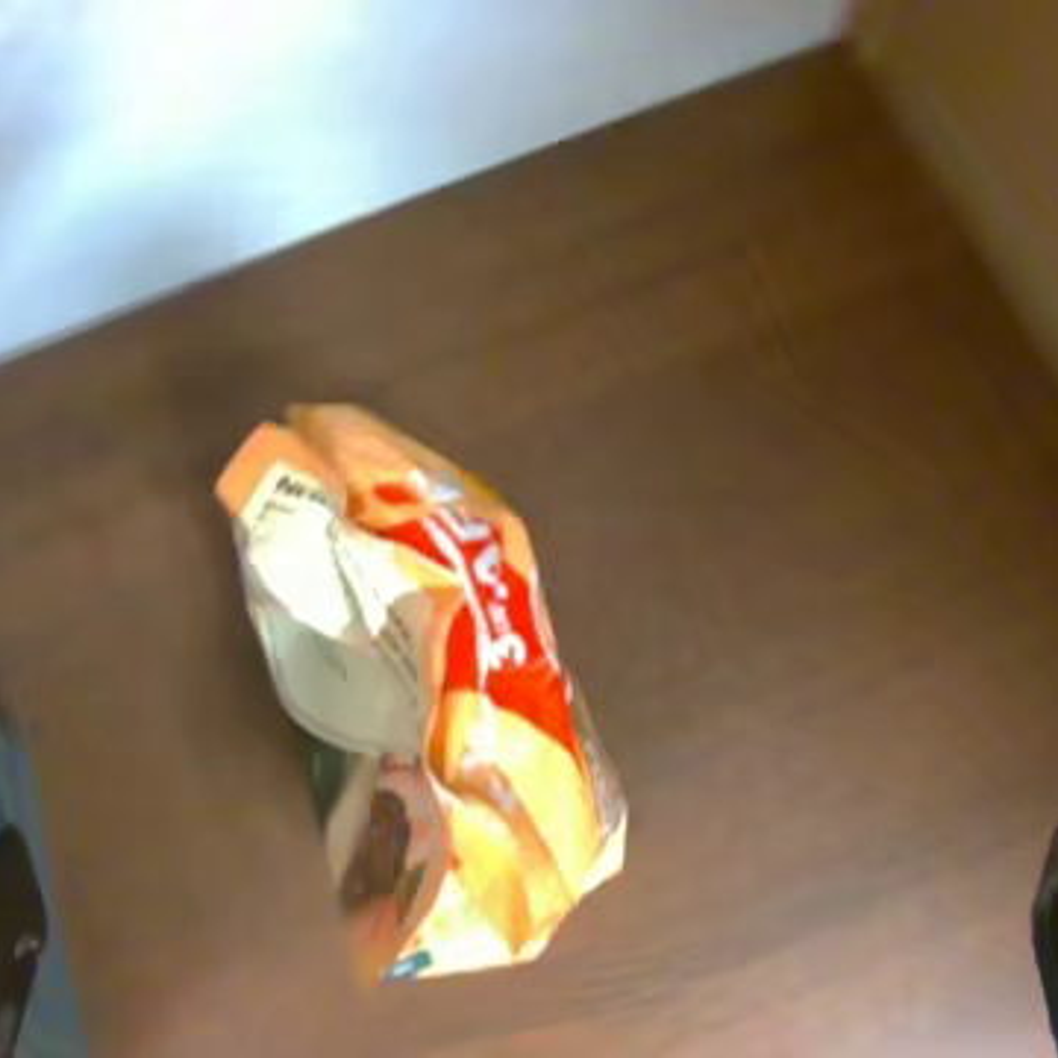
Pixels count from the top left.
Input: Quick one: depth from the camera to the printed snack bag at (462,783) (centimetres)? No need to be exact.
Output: 29 centimetres
